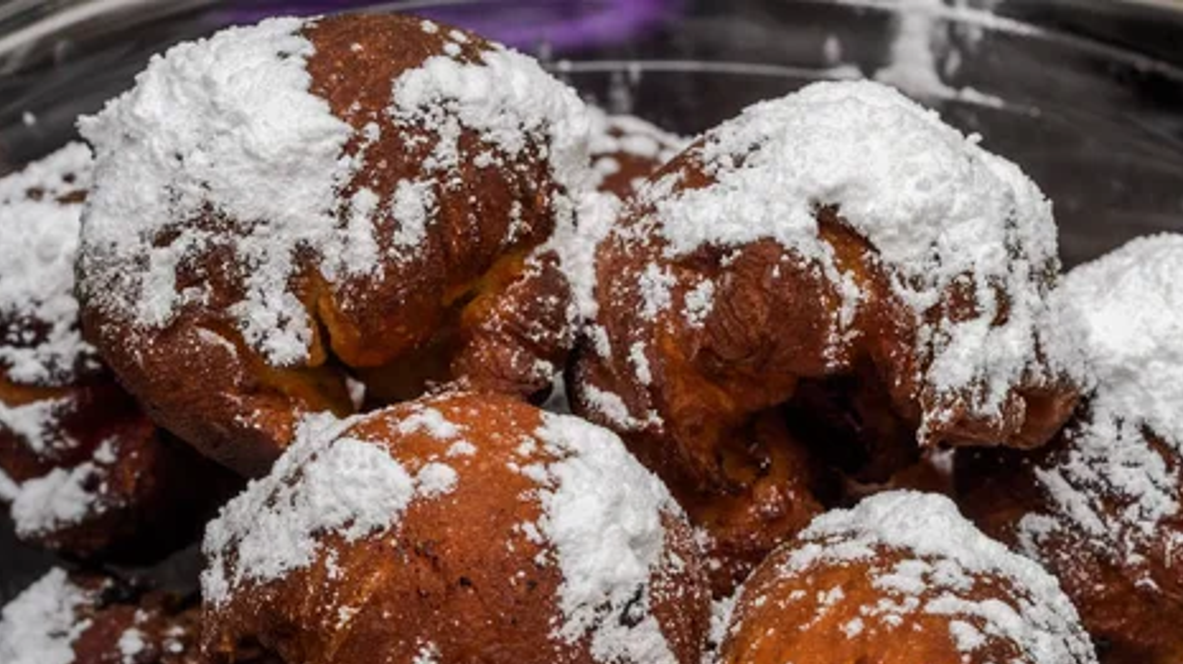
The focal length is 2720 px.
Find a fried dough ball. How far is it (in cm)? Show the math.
Location: (329, 225)
Opposite edges: (80, 291), (583, 159)
Apparent size = sqrt((583 - 80)^2 + (291 - 159)^2) = 520 px
True size ≈ 6.0 cm
Depth = focal length * true size / apparent size = 2720 * 6.0 / 520 = 31.4 cm
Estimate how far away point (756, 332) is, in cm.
30.7
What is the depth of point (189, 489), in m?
0.345
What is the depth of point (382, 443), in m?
0.291
